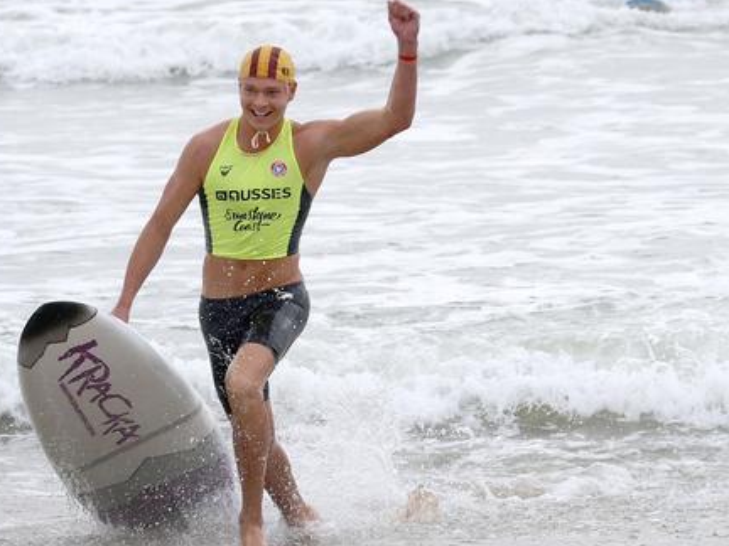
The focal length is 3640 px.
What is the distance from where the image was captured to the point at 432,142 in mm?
28260

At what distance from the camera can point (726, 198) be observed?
23.2m

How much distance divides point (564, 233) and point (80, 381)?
10.1 m

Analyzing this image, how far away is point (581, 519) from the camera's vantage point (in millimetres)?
12169

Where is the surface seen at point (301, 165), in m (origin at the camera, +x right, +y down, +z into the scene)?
(-0.20, -0.34, 11.52)

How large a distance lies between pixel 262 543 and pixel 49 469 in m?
3.01

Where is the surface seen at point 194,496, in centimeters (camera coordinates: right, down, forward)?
(-57, 75, 1219)

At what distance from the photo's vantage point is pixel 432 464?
14321 millimetres

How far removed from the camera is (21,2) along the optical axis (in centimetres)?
4202

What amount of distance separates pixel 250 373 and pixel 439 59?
85.8ft

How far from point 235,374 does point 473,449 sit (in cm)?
383

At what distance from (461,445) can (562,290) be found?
4129mm

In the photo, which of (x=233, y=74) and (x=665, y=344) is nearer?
(x=665, y=344)

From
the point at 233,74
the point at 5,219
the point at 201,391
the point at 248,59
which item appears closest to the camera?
the point at 248,59

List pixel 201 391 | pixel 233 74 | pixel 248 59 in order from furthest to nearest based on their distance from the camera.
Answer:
pixel 233 74, pixel 201 391, pixel 248 59

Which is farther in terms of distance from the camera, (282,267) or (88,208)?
(88,208)

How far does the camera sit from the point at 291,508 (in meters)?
12.2

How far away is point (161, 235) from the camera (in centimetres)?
1162

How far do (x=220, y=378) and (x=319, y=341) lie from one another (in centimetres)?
556

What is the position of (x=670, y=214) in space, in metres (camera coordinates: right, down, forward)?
(1.88, -0.36, 22.36)

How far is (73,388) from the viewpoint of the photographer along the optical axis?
11758mm

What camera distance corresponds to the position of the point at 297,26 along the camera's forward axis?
129ft

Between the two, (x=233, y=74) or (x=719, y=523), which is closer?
(x=719, y=523)
